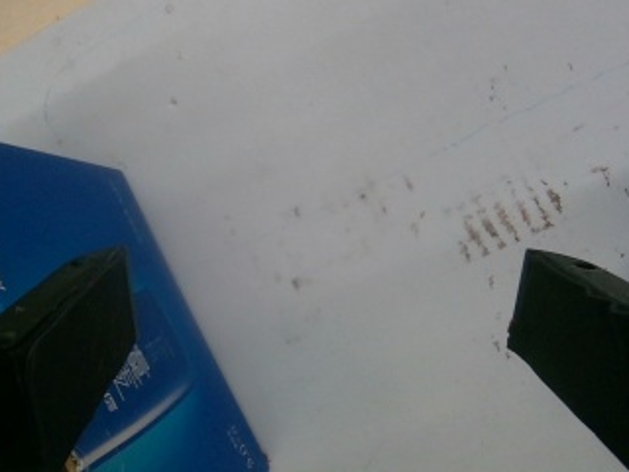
What is the range offset of pixel (0, 124) behind the cardboard box at (158, 325)? -> ~5.6 cm.
What is the range offset of pixel (460, 284) behind pixel (52, 419)? -> ~23.9 cm.
For this image, is pixel (154, 292) less than 40 cm away from the camera? -> Yes.
Depth estimate for pixel (354, 158), please. -> ~29.8 cm.
Tell me the distance from the camera to pixel (140, 54). -> ~29.9 cm.
